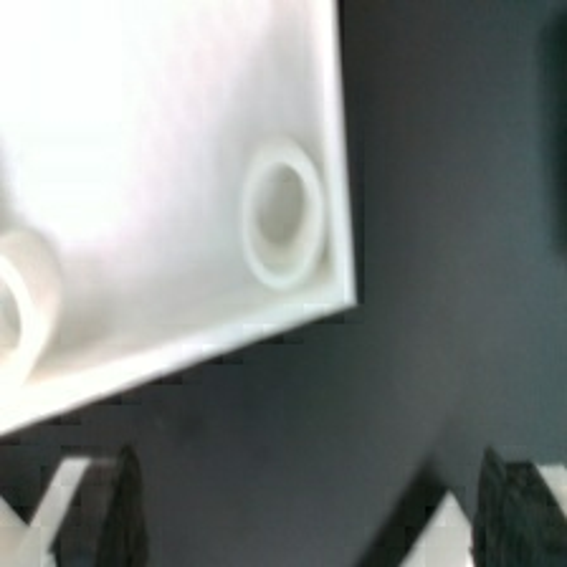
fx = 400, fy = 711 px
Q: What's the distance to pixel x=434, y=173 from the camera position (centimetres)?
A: Roughly 18.6cm.
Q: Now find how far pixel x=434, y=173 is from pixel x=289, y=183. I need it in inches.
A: It comes to 2.7in.
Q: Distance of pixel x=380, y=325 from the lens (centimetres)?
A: That's 19.5cm.
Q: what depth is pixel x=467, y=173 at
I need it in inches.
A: 7.4in or so.
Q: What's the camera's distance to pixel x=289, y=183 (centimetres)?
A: 17.8cm from the camera.
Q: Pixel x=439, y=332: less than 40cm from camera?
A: Yes
